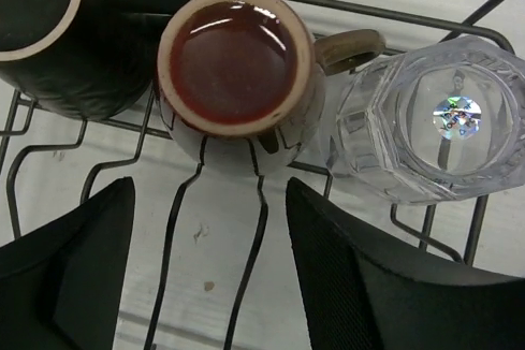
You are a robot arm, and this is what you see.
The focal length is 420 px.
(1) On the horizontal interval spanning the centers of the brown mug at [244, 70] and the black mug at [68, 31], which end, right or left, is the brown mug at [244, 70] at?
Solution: right
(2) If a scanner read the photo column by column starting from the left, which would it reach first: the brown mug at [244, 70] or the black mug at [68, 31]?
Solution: the black mug
